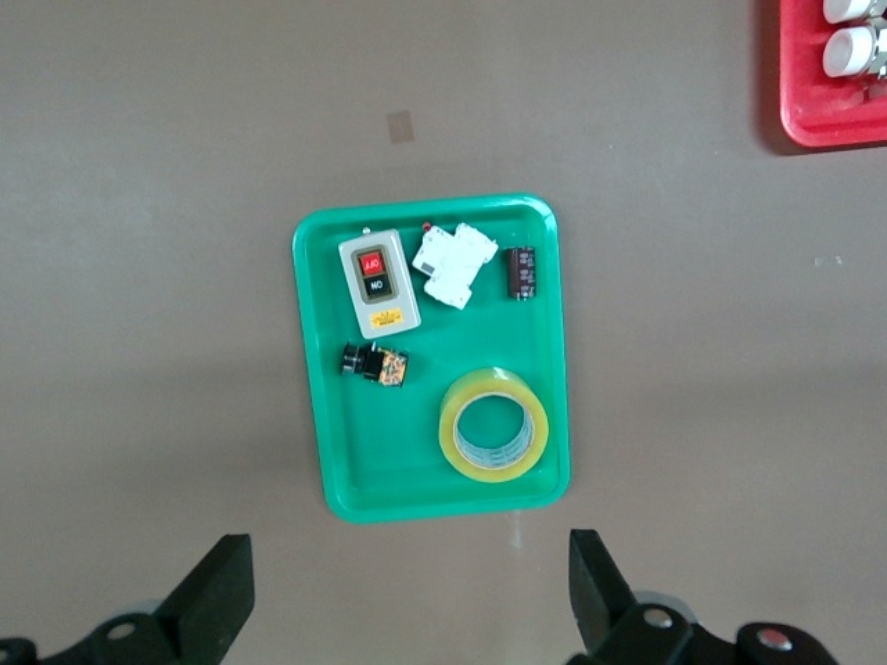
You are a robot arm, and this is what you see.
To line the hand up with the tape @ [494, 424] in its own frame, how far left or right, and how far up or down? Right: 60 mm, down: 70 mm.
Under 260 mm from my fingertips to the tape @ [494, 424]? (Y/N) N.
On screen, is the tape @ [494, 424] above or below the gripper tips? Above.
